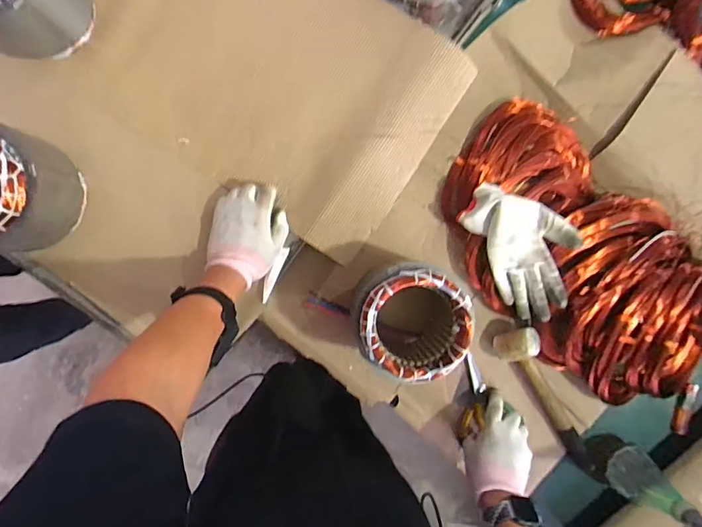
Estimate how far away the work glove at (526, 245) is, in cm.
62.7
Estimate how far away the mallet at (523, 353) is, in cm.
67.6
